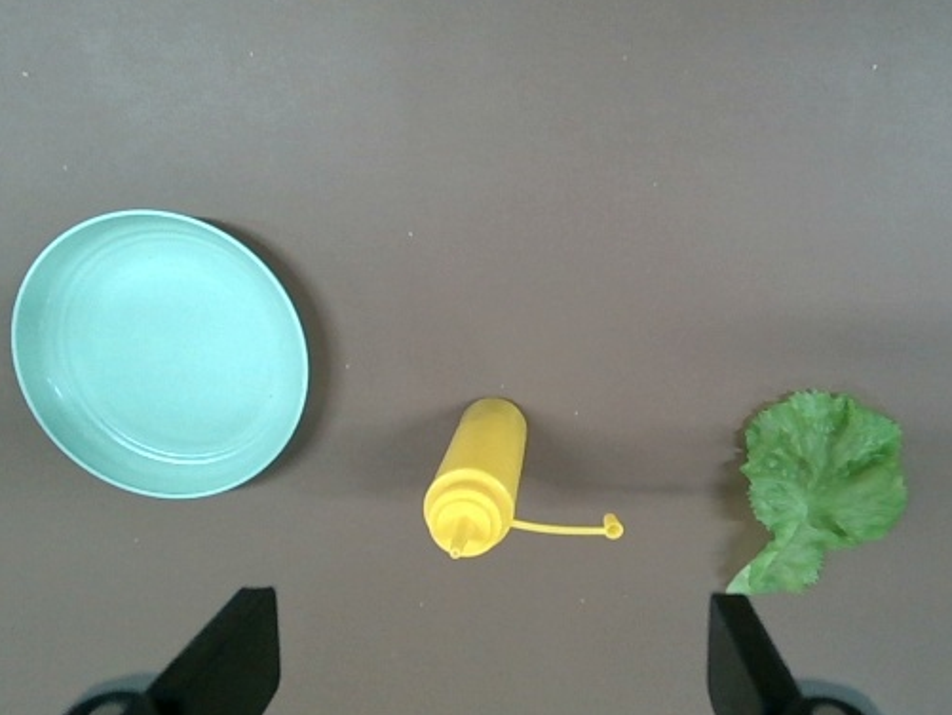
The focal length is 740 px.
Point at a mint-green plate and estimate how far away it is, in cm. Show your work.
Location: (160, 347)
Endpoints: (50, 245), (268, 463)
Size in pixels = sqrt((268 - 50)^2 + (463 - 245)^2) = 308 px
Physical size: about 19.7 cm
Distance = focal length * physical size / size in pixels = 740 * 19.7 / 308 = 47.3 cm
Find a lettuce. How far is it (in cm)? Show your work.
Location: (823, 470)
Endpoints: (813, 582), (833, 395)
Size in pixels = sqrt((833 - 813)^2 + (582 - 395)^2) = 188 px
Physical size: about 13.7 cm
Distance = focal length * physical size / size in pixels = 740 * 13.7 / 188 = 53.9 cm
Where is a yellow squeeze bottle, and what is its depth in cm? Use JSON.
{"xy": [474, 491], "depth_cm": 37.2}
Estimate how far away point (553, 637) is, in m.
0.557
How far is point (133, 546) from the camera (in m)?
0.544
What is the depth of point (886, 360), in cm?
50.5
